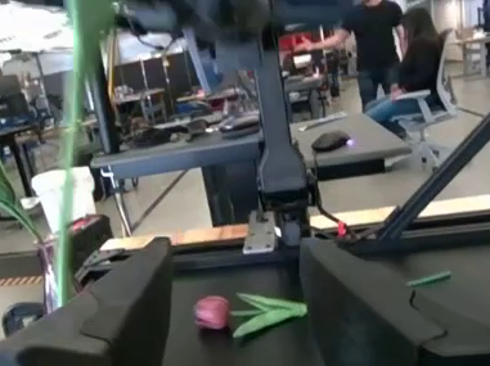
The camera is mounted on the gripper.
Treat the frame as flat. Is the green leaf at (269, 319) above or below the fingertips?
Below.
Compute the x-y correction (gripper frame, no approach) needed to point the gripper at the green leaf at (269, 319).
Right 0.073 m / down 0.277 m.
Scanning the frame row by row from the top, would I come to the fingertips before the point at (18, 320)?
Yes.
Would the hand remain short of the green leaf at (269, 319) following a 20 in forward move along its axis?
No.
